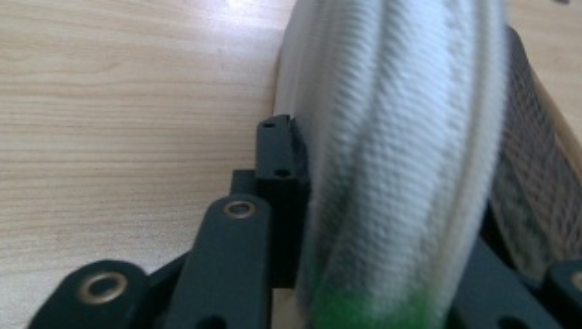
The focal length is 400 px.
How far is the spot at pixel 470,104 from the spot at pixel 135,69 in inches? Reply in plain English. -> The spot at pixel 470,104 and the spot at pixel 135,69 sit about 6.5 inches from each other.
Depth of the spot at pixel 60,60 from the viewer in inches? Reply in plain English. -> From the viewpoint of this photo, the spot at pixel 60,60 is 7.0 inches away.
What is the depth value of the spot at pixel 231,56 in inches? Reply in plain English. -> The spot at pixel 231,56 is at a depth of 8.5 inches.
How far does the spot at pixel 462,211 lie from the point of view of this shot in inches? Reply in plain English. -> The depth of the spot at pixel 462,211 is 2.5 inches.
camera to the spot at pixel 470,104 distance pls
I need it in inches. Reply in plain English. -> The spot at pixel 470,104 is at a depth of 2.5 inches.
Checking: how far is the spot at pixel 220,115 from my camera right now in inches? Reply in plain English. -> Seen from the camera, the spot at pixel 220,115 lies at a depth of 7.4 inches.
